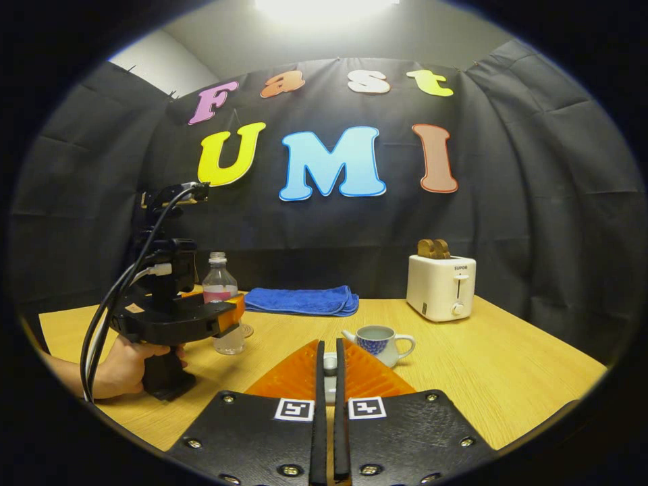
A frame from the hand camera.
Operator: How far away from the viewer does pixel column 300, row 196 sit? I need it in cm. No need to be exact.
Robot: 68 centimetres.
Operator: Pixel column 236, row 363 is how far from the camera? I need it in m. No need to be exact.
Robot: Looks like 0.27 metres.
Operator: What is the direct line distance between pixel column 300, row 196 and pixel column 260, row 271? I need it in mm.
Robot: I get 314 millimetres.
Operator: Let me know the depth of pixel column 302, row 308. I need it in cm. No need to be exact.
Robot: Pixel column 302, row 308 sits about 53 centimetres away.
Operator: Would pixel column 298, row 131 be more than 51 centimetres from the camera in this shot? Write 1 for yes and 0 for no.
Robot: 1
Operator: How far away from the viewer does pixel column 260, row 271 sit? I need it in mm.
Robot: The camera is 708 millimetres from pixel column 260, row 271.
